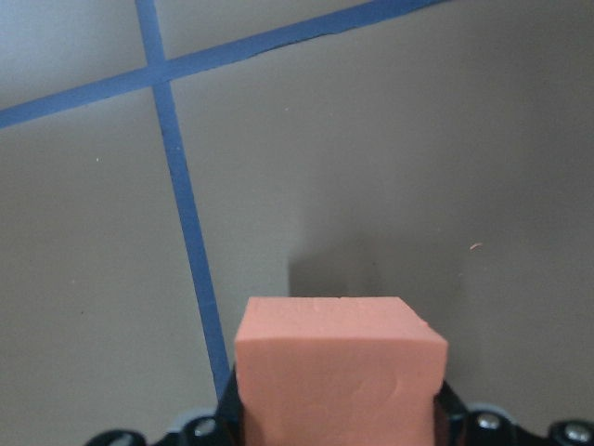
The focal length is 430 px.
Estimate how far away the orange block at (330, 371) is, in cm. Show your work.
True size: about 6.0 cm
Opposite edges: (237, 371), (444, 371)
Size in the image = 444 - 237 = 207 px
Depth = focal length * true size / size in the image = 430 * 6.0 / 207 = 12.5 cm
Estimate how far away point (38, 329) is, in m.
0.238
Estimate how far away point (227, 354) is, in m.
0.216
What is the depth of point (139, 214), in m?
0.221
